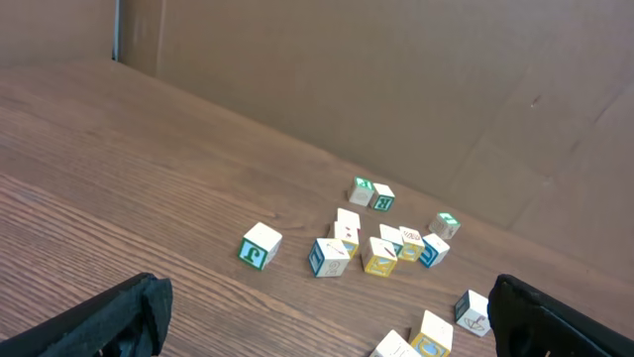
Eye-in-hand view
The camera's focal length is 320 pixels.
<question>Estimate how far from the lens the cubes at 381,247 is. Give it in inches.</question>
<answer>14.6 in</answer>
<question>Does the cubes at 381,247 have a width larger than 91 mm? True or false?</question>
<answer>false</answer>
